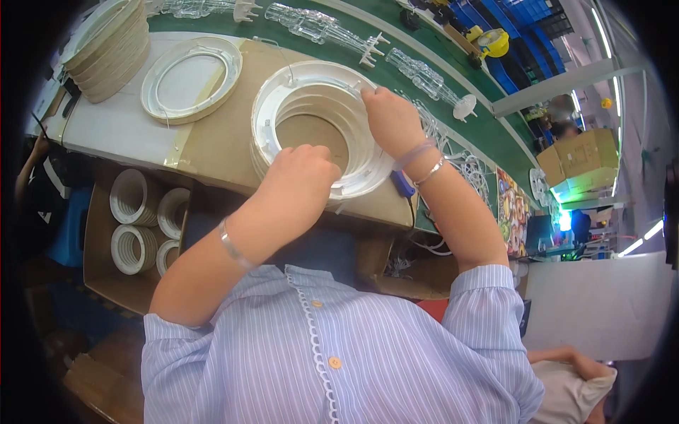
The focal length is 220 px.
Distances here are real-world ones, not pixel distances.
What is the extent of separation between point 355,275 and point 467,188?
1.373 feet

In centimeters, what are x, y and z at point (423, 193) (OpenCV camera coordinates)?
(9.7, -2.7, 27.1)

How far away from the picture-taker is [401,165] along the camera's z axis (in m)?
0.27

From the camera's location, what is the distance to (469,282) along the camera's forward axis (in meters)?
0.24

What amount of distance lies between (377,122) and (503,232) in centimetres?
70.4

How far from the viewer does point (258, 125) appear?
25.7cm

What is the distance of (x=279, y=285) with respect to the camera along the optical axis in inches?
12.44

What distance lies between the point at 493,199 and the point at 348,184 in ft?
2.04

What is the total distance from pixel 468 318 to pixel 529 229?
37.02 inches

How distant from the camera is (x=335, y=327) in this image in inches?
7.72

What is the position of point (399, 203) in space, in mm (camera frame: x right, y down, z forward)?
(110, -23, 466)

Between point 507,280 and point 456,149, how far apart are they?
1.646 feet

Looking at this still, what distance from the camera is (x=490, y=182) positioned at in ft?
2.11

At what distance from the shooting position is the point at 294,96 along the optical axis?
31.0 centimetres

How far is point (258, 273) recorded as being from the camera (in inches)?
15.52

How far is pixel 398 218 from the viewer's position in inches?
18.06

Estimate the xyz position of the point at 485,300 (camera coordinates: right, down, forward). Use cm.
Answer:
(15.7, 10.0, 20.1)
